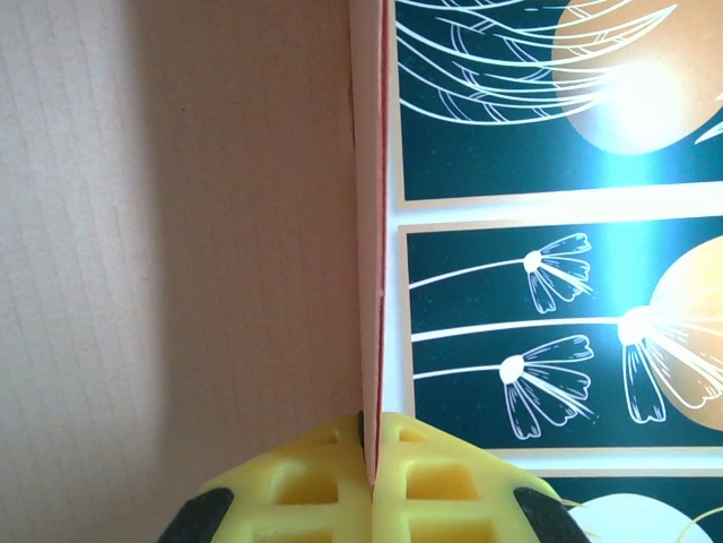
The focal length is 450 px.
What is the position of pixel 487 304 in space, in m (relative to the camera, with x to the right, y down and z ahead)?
(0.170, 0.039, 0.602)

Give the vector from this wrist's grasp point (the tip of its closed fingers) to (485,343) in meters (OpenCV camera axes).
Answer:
(0.167, 0.057, 0.515)

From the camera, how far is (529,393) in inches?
24.03

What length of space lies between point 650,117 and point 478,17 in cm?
25.1

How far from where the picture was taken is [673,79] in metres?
0.550

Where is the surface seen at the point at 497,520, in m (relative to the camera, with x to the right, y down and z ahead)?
(0.017, 0.031, 0.056)

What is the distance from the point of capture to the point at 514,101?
1.874 ft

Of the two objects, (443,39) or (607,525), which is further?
(607,525)

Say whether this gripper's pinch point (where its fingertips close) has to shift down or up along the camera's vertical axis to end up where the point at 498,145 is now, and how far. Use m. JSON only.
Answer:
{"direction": "up", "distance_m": 0.204}

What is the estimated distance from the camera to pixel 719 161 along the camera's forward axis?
1.820 feet

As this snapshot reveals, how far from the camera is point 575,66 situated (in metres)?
0.560

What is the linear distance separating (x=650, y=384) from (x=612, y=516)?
0.645 ft

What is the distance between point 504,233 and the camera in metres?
0.590

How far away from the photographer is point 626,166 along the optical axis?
1.860 ft

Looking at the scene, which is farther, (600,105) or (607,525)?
(607,525)

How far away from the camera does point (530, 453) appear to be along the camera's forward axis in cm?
62.0

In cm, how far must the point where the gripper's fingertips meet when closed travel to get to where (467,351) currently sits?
54.2

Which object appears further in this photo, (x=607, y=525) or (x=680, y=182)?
(x=607, y=525)

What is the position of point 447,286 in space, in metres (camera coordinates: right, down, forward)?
(0.117, 0.014, 0.605)

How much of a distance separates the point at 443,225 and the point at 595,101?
0.808 feet

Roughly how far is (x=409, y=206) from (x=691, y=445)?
0.499m

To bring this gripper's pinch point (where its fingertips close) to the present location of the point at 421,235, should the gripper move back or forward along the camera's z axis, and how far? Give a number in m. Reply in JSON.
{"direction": "forward", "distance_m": 0.507}

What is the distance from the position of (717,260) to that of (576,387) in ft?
0.789

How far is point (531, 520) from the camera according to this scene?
57 millimetres

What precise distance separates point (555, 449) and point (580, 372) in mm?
114
